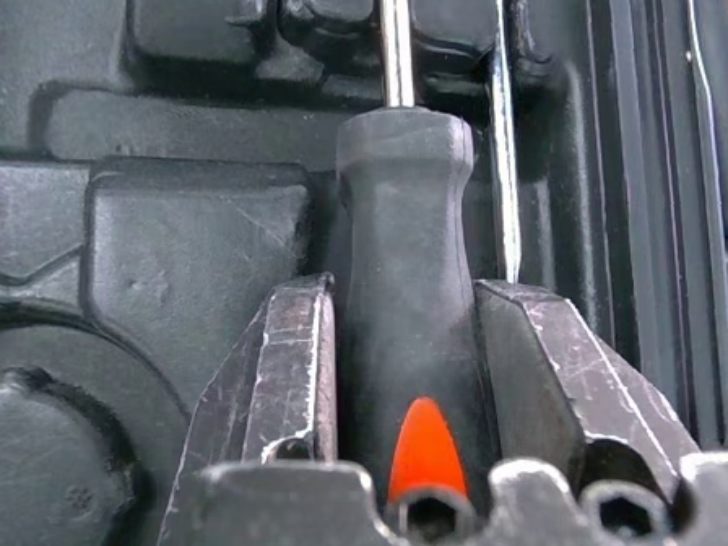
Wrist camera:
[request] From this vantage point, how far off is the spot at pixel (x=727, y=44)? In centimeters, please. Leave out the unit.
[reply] 13.1
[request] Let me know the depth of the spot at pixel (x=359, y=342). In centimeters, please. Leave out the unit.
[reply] 8.9
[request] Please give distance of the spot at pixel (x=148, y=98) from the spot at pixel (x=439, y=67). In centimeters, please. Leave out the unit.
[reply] 5.3
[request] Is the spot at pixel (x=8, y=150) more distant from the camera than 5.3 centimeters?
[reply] yep
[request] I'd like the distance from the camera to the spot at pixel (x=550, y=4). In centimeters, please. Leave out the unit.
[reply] 12.4
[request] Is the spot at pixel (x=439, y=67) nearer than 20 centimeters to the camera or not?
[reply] yep
